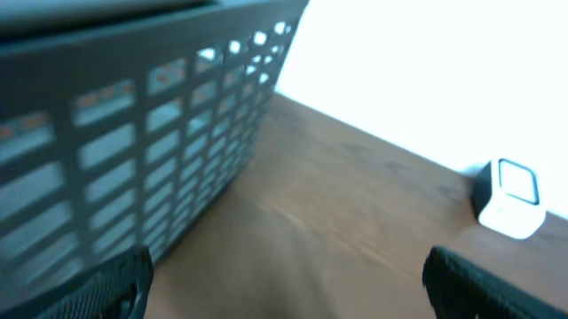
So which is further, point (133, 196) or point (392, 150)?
point (392, 150)
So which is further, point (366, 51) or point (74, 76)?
point (366, 51)
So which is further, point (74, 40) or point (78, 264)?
point (78, 264)
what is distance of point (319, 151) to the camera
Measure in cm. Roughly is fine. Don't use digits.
fifty-four centimetres
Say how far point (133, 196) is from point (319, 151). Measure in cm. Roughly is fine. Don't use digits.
forty centimetres
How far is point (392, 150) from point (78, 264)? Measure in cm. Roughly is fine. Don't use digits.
fifty-nine centimetres
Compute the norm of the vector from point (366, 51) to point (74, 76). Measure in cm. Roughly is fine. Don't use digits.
fifty-seven centimetres
